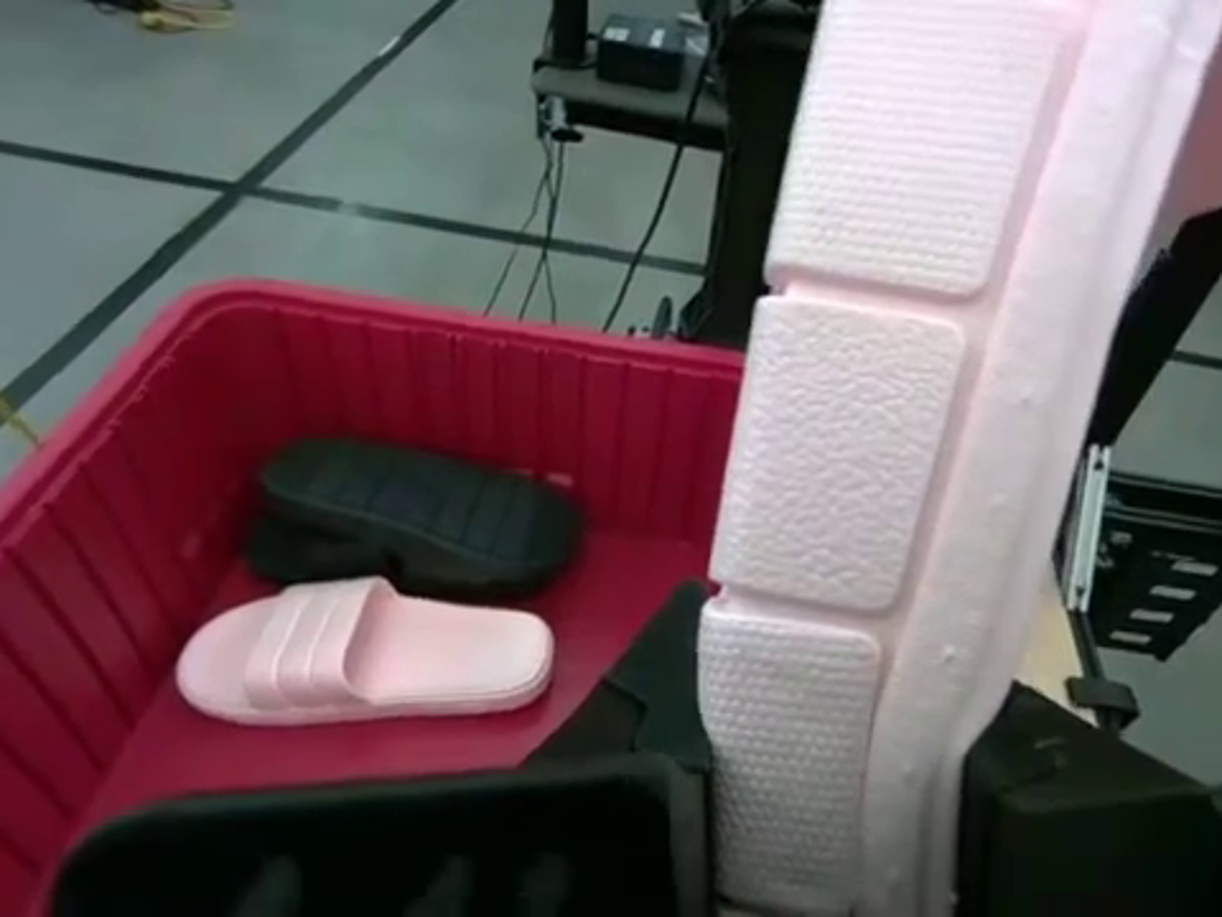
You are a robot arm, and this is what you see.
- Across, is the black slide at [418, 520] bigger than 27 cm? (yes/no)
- No.
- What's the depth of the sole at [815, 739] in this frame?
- The sole at [815, 739] sits about 6.8 cm away.
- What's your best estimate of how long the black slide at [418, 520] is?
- I'd guess 24.0 cm.
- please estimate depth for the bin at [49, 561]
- 45.9 cm or so.
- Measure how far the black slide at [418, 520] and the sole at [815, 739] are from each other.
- About 58.4 cm.
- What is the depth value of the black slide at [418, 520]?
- The camera is 60.6 cm from the black slide at [418, 520].
